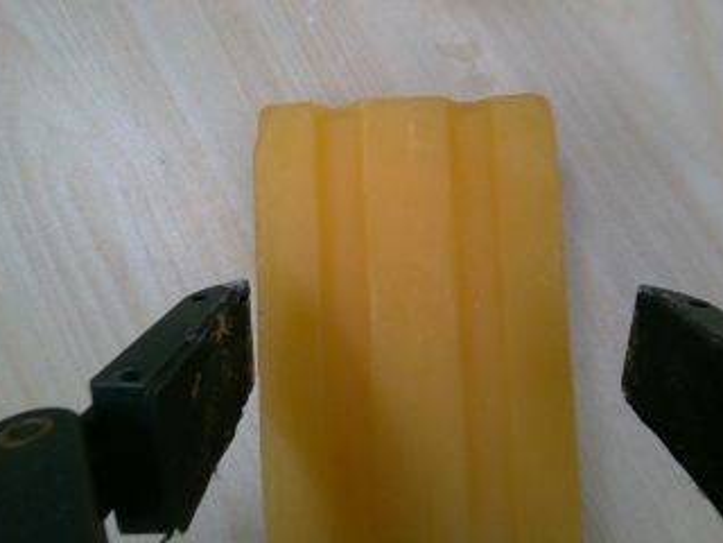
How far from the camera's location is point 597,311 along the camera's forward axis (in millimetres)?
140

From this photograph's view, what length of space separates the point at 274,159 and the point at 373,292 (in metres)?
0.040

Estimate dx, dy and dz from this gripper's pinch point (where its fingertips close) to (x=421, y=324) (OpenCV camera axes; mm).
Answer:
(-1, 6, 3)

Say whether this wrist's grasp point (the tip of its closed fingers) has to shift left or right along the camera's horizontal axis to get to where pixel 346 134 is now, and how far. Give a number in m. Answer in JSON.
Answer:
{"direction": "left", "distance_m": 0.019}

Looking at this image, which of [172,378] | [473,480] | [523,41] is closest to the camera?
[172,378]

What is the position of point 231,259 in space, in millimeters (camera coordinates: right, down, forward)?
(-38, -4, 146)

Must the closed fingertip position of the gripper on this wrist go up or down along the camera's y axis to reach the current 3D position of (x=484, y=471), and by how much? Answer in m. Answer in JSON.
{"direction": "down", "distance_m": 0.040}

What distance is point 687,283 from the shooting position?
13.9 cm

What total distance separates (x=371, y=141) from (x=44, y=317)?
10.9 centimetres

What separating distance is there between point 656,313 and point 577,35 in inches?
3.94

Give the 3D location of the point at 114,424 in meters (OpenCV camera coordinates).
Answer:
(-0.031, 0.019, 0.064)

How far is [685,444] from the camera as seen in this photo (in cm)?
7.5

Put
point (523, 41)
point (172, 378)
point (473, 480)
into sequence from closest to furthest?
point (172, 378) < point (473, 480) < point (523, 41)

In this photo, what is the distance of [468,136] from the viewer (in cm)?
11.7

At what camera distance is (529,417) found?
0.367 ft

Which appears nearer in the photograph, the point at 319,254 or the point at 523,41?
the point at 319,254

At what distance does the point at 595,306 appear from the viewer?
0.140 metres

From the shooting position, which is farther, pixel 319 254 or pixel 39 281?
pixel 39 281

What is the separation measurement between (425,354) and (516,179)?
0.046m

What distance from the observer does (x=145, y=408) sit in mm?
63

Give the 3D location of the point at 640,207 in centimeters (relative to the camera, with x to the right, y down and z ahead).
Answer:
(8.3, -1.9, 14.0)

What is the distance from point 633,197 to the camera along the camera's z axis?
14.1cm

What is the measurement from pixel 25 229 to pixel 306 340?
0.096m

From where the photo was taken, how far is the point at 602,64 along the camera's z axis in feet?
0.467

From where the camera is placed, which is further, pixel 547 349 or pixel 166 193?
pixel 166 193

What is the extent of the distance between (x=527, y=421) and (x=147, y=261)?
113 millimetres

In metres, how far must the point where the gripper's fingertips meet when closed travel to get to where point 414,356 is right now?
0.014
